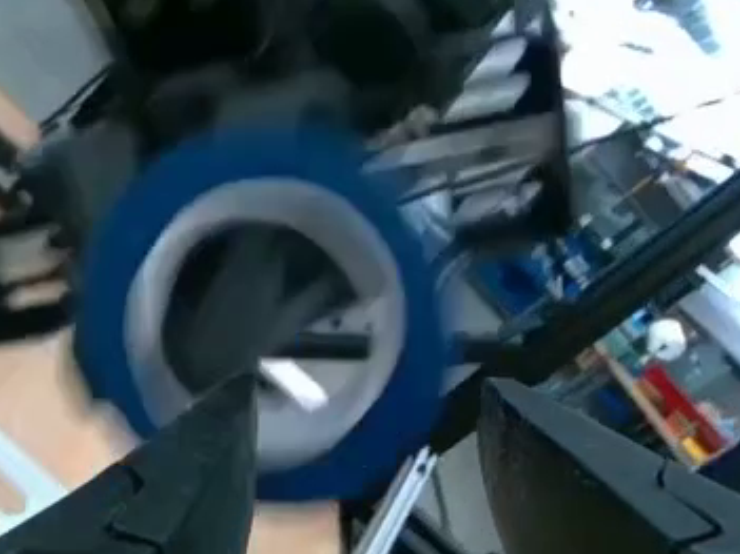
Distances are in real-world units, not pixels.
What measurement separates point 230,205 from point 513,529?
6.6 cm

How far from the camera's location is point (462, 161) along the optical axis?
177 mm

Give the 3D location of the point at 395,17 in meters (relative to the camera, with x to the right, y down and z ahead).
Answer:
(0.006, -0.062, 0.163)

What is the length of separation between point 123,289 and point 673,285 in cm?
57.2

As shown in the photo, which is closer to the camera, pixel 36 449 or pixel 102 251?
pixel 102 251

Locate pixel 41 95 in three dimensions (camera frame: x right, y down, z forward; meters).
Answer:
(-1.329, -0.734, 2.631)

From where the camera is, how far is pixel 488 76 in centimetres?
17.2

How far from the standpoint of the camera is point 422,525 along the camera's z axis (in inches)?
29.53

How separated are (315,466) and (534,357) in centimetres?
52.9

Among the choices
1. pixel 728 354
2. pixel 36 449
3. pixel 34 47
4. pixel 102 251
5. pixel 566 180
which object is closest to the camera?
pixel 102 251

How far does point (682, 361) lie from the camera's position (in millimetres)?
4639

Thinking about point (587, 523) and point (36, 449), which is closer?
point (587, 523)

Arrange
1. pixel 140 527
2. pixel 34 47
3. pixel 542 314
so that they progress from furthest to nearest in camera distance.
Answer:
pixel 34 47, pixel 542 314, pixel 140 527

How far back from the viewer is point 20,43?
2.795 meters

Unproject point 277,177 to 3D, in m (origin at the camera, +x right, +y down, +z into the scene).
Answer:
(-0.016, -0.016, 0.112)

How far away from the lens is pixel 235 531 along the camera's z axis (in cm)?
8.6

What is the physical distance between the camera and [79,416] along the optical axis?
45.6 centimetres

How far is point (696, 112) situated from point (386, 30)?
14.853 feet

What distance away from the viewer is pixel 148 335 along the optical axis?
0.110 metres

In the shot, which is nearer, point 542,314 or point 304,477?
point 304,477

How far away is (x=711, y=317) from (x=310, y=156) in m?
5.179

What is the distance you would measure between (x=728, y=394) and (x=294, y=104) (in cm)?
477.3

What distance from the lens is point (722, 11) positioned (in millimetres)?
3904
